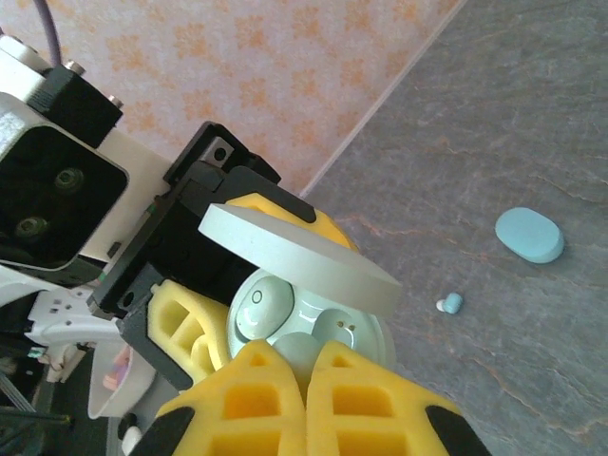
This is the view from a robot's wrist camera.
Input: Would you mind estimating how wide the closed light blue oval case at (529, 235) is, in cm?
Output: 4.2 cm.
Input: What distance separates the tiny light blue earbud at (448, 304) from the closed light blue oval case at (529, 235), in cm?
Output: 10.2 cm.
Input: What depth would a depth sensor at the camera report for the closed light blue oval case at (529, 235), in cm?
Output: 34.0 cm.
